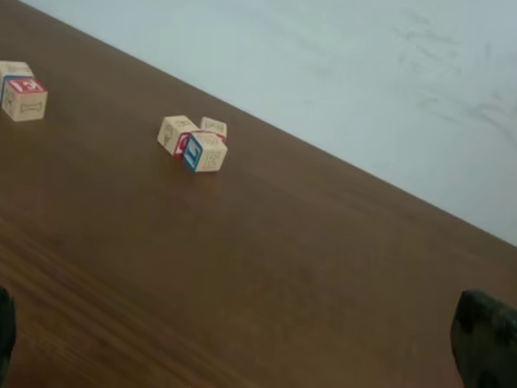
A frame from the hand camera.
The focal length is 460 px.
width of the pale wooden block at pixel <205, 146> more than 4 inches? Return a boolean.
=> false
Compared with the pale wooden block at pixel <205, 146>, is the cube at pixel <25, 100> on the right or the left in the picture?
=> left
